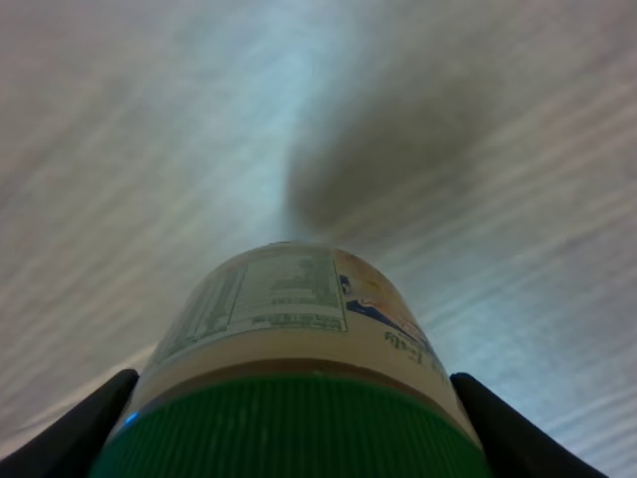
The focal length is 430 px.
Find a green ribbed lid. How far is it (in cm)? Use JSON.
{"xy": [275, 425], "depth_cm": 5.9}
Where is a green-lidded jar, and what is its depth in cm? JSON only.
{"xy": [295, 387], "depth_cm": 6.4}
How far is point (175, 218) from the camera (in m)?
0.224
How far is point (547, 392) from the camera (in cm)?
23.8
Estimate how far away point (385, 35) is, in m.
0.190
